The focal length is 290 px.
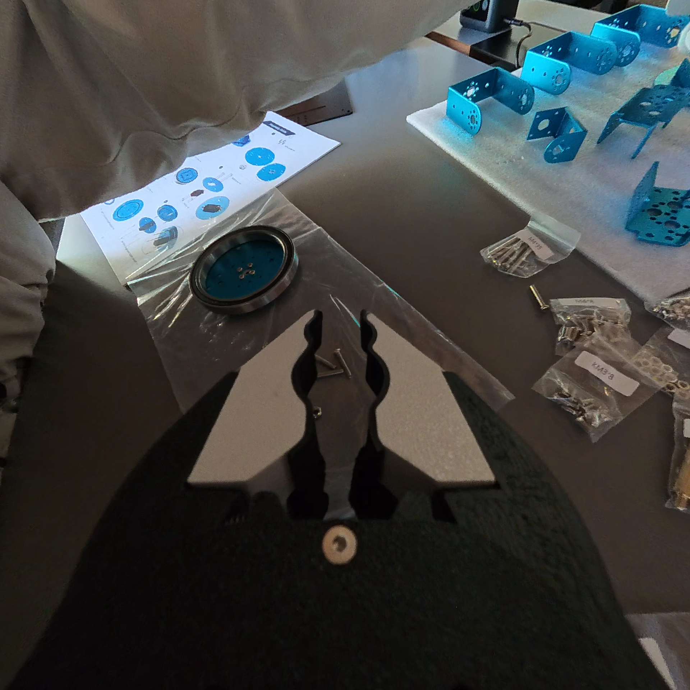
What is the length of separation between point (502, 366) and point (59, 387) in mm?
333

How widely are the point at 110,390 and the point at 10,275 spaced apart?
134 mm

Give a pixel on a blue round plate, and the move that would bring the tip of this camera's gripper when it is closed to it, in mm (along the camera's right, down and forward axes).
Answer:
[244,270], offset (-88, -51, 104)

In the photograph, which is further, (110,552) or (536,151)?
(536,151)

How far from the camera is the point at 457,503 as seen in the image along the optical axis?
59 millimetres

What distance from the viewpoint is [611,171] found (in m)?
0.236

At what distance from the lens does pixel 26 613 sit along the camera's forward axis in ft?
0.514

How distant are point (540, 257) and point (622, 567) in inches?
7.17

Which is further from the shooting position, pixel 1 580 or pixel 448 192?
pixel 448 192

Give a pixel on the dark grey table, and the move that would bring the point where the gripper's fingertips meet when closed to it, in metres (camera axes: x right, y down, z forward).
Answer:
(429, 209), offset (0.077, -0.107, 0.107)

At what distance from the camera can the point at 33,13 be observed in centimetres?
15.3

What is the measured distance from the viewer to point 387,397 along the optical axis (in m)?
0.085

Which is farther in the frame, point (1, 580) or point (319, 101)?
point (319, 101)

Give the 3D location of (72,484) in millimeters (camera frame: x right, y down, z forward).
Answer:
(-179, 91, 190)

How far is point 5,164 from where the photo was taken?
20.5 centimetres

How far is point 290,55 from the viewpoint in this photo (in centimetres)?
18.9

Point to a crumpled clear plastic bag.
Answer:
(392, 309)

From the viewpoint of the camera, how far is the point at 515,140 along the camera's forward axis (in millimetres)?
279

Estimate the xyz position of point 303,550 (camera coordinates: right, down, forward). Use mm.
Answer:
(-7, 35, 49)

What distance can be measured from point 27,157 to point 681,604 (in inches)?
17.25

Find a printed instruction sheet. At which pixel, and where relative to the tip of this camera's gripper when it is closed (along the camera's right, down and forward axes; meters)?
(209, 179), offset (-0.166, -0.189, 0.204)
